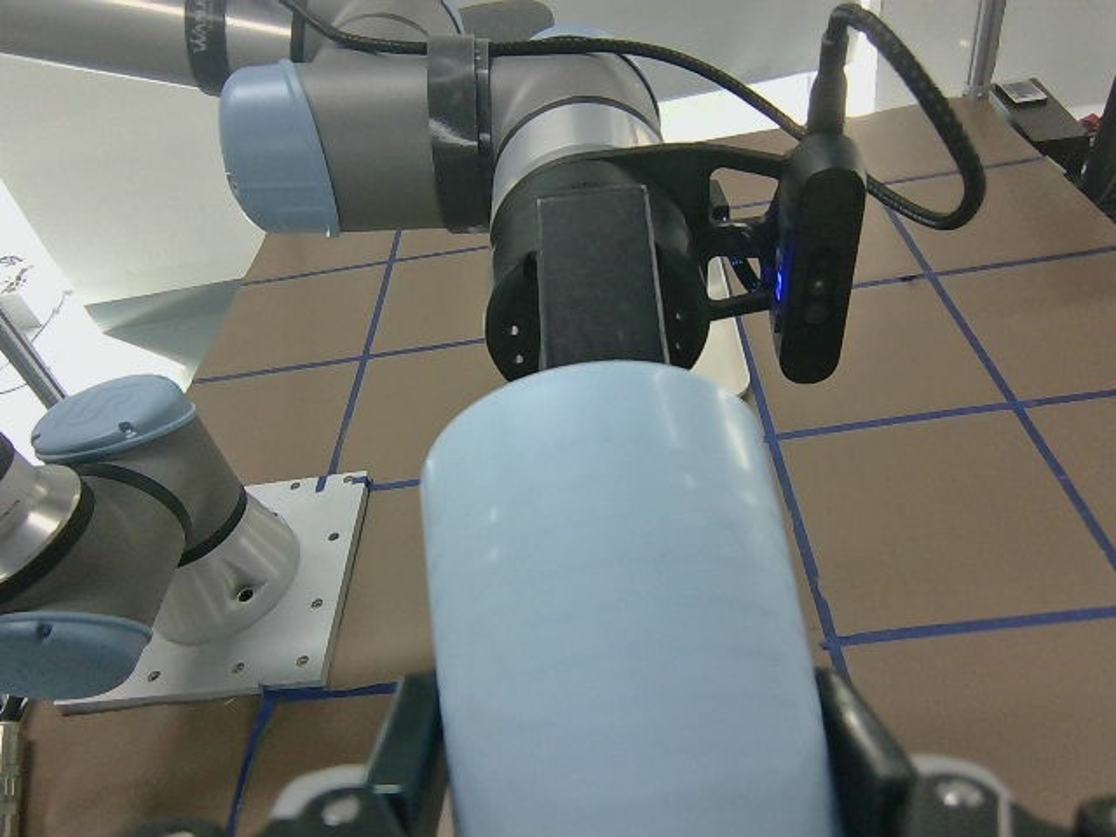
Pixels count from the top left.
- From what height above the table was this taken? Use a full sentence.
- The camera is 601 mm above the table.
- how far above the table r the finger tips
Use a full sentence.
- The tool tip's height over the table is 451 mm.
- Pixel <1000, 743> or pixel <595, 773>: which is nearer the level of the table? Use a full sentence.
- The one that's lower is pixel <1000, 743>.
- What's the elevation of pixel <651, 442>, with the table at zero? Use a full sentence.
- Pixel <651, 442> is 512 mm above the table.
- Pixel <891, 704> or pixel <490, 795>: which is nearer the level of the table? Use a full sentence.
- Of pixel <891, 704> and pixel <490, 795>, pixel <891, 704> is lower.
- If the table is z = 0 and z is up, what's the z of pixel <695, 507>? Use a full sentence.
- Measured up from the table, pixel <695, 507> is at 506 mm.
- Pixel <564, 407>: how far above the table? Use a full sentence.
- Pixel <564, 407> is 515 mm above the table.
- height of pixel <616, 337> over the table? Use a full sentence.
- Pixel <616, 337> is 491 mm above the table.
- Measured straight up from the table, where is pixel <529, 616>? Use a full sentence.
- Relative to the table, the height of pixel <529, 616> is 502 mm.
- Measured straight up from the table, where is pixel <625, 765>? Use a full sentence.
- Measured up from the table, pixel <625, 765> is at 494 mm.
